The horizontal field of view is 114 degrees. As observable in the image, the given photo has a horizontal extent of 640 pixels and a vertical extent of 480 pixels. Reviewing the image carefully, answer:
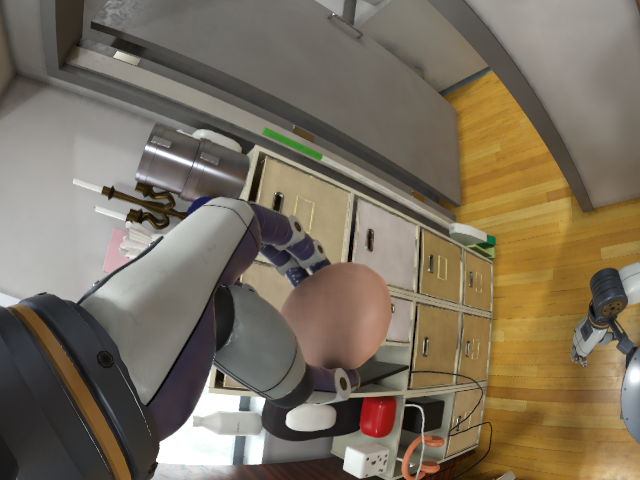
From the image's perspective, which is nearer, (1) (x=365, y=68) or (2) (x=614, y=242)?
(2) (x=614, y=242)

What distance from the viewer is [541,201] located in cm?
137.1

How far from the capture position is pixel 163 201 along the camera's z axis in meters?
1.005

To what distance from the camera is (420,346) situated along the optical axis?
3.562 ft

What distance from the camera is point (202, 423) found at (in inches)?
38.45

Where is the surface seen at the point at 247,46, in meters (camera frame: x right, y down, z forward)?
(-0.289, -0.770, 1.098)

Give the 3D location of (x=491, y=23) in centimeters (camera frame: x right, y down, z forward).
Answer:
(36.8, -46.5, 51.1)

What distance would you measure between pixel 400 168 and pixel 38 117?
1577 mm

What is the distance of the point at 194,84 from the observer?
99.7 centimetres

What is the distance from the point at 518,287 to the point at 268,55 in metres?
1.568

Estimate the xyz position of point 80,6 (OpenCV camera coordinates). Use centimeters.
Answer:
(-74.1, -72.2, 60.6)

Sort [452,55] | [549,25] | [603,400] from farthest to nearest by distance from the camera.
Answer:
[452,55] > [603,400] > [549,25]

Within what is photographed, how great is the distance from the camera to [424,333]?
1.110 m

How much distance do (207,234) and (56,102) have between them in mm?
1230

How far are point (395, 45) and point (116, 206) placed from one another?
1.911m

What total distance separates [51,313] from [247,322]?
5.7 centimetres

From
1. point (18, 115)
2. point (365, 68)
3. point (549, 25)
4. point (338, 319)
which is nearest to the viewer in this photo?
point (338, 319)

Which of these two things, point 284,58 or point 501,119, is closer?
point 284,58

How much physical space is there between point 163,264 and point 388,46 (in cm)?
225.7

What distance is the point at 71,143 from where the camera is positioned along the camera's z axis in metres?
0.826

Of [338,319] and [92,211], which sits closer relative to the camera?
[338,319]

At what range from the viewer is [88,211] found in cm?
84.6

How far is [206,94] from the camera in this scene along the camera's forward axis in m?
1.005
